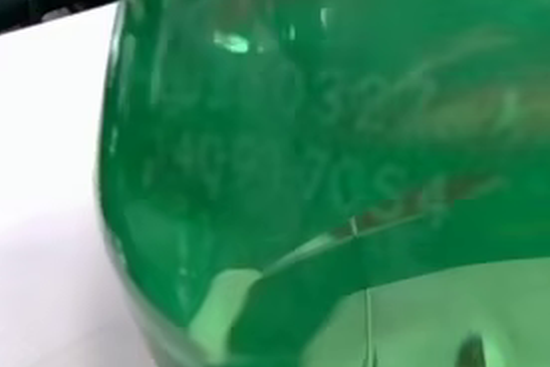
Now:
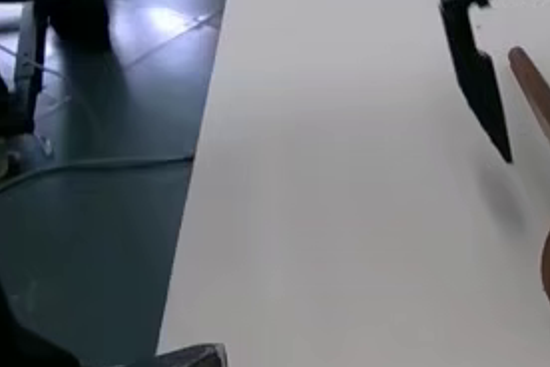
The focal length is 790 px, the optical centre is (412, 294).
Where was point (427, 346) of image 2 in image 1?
out of view
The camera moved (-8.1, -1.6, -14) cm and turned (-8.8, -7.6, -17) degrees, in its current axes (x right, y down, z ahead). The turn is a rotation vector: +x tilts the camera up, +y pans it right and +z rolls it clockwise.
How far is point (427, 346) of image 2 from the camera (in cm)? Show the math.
Match in image 1: out of view, so can't triangulate
Estimated depth ≈ 32.6 cm
